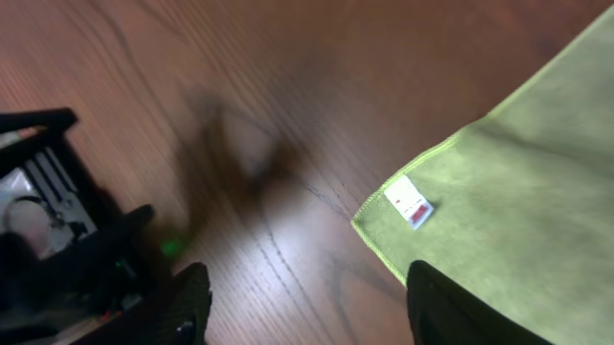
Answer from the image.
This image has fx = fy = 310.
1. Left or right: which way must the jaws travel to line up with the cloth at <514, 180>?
Right.
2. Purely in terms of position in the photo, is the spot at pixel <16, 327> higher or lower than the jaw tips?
Lower.
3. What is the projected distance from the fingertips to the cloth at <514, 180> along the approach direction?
12.4cm.
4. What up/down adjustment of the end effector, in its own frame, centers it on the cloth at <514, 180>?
Down: 2.5cm.
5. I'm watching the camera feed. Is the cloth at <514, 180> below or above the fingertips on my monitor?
Above.
